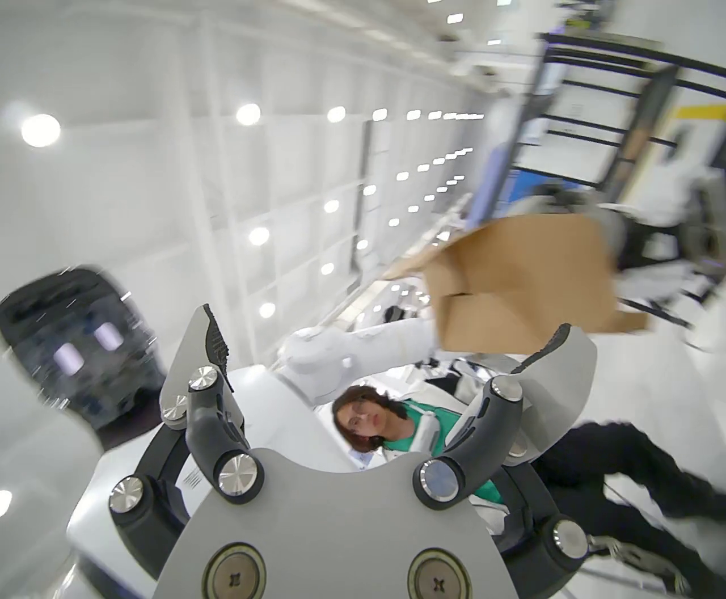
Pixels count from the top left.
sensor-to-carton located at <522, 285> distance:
0.15 m
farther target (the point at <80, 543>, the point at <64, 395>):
the point at <64, 395>
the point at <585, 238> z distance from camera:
0.15 m
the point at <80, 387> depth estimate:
0.33 m
